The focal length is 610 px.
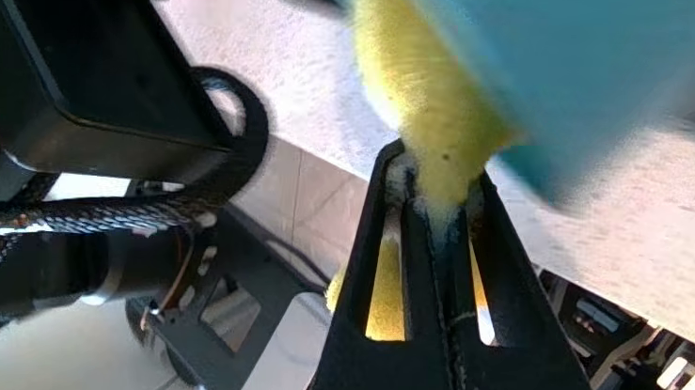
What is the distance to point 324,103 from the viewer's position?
1.368 feet

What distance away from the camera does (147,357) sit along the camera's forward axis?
6.459ft

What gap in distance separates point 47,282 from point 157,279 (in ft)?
0.315

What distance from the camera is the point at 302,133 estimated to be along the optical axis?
0.439 metres

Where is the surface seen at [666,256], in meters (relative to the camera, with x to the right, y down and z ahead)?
(0.160, 0.031, 0.298)

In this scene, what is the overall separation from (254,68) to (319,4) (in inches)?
2.99

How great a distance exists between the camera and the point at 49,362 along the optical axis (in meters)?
1.833

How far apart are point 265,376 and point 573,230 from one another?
1.013 feet

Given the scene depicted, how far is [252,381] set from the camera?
0.533 m

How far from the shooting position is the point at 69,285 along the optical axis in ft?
1.620

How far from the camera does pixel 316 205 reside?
68.30 inches

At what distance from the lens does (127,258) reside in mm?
522

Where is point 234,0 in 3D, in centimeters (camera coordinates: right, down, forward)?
(-8.3, -14.3, 44.6)

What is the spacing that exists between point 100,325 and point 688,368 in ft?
5.919

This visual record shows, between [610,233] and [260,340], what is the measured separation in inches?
12.74

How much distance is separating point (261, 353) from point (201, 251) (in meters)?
0.112

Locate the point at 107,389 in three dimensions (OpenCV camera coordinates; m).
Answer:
(-0.683, 0.555, 1.752)

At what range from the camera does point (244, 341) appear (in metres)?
0.543
